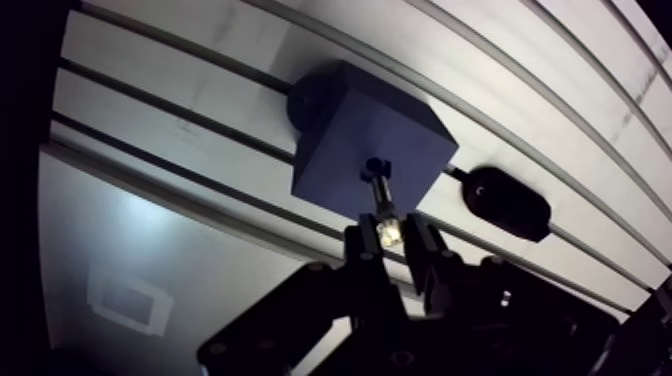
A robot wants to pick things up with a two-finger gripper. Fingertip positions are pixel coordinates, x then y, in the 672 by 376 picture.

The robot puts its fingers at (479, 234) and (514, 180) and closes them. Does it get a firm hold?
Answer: No

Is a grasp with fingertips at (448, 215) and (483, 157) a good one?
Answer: No

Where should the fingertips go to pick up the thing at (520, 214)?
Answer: [[493, 230], [527, 176]]

